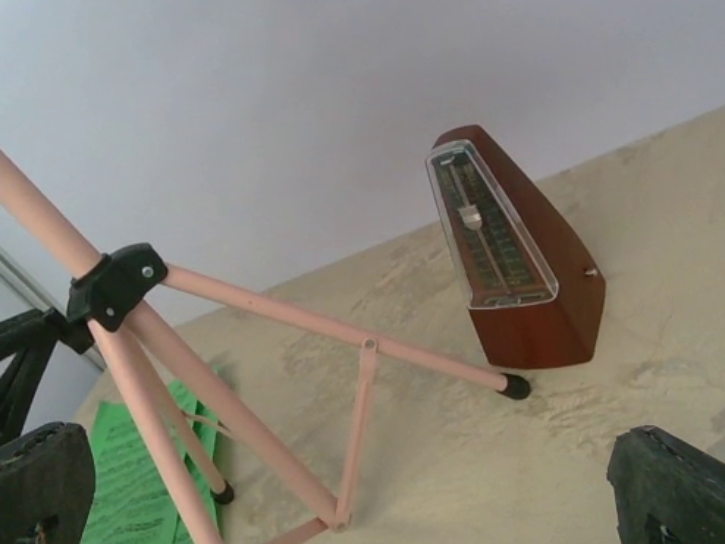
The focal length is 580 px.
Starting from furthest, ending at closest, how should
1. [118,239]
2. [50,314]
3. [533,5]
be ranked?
[118,239] > [533,5] > [50,314]

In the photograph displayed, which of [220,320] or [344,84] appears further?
[220,320]

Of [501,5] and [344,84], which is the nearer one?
[501,5]

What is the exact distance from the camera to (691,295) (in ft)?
1.495

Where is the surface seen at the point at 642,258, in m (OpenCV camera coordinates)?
(0.248, -0.012, 0.515)

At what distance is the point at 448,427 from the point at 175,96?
523mm

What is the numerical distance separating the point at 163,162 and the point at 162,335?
517 millimetres

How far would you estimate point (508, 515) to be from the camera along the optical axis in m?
0.400

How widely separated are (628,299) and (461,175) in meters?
0.190

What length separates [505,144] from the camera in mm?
691

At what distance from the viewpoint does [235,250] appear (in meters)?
0.858

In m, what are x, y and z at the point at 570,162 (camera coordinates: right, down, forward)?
(0.249, -0.132, 0.692)

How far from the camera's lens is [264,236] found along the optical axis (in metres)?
0.834

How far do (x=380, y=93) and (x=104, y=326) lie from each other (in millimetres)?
471

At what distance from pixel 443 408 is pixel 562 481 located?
0.131m

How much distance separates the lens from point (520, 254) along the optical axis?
0.439 meters

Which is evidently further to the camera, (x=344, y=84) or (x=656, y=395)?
(x=344, y=84)

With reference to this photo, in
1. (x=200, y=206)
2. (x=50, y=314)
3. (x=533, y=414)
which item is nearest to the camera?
(x=50, y=314)

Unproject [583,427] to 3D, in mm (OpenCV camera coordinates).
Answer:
(159, 112, 420)

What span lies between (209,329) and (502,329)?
553mm

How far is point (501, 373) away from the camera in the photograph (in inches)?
18.28

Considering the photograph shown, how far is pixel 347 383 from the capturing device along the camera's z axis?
608 millimetres

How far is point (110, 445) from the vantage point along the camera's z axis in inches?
30.15
